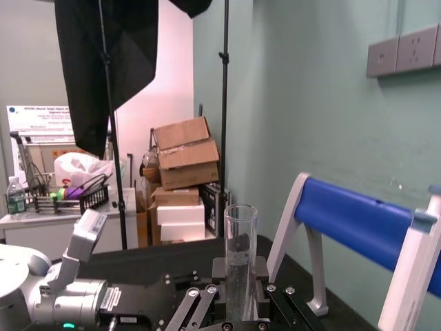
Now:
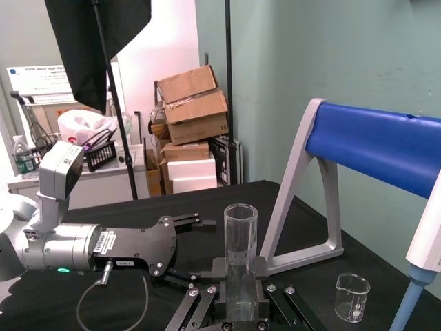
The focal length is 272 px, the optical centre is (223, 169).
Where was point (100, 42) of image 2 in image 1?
[107, 95]
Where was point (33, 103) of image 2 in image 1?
[30, 142]
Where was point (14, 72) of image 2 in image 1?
[13, 110]
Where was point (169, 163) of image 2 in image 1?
[158, 208]
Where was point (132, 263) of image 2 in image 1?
[135, 320]
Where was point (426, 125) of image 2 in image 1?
[391, 212]
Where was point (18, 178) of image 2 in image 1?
[6, 219]
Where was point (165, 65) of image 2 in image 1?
[160, 112]
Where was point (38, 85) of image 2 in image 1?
[35, 123]
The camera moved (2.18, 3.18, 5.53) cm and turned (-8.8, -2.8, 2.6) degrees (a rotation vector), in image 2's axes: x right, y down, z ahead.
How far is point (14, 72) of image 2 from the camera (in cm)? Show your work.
Match in image 1: (13, 110)
Lens distortion: small
Without the rotation = (13, 110) rotated by (8.8, 2.8, -2.6) degrees = (22, 77)
Disparity in x = 22 - 14 = 8 px, too small to triangulate
Estimated depth ≈ 233.0 cm
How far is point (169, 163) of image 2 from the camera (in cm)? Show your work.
Match in image 1: (158, 208)
Lens distortion: small
Without the rotation = (158, 208) rotated by (8.8, 2.8, -2.6) degrees = (173, 168)
Disparity in y = 168 - 163 = 5 px, too small to triangulate
Estimated depth ≈ 172.6 cm
